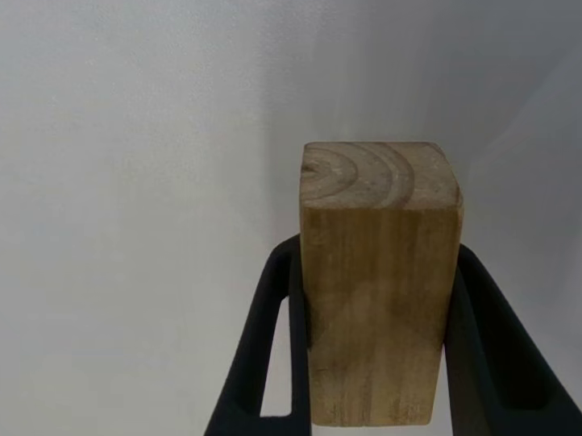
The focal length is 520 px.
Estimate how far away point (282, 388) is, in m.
0.183
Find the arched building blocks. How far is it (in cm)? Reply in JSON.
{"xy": [379, 284], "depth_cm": 10.2}
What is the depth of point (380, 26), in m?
0.117
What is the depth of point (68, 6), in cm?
12.1
